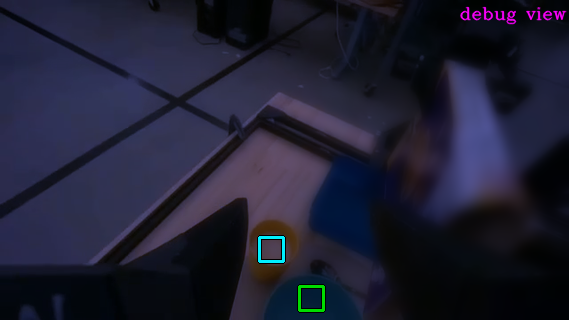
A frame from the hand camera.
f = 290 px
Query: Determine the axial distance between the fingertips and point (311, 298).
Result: For the fingertips to be even with point (311, 298), the arm must advance 26.7 cm.
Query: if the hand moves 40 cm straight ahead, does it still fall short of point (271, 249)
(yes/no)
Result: no
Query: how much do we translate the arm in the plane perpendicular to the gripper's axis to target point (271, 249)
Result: Centering the claw on point (271, 249) means moving it 3.5 cm to the left and 23.6 cm down.
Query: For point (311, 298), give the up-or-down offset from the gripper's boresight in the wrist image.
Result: In the wrist camera image, the vertical offset of point (311, 298) from the gripper's pointing line is 31.0 cm down.
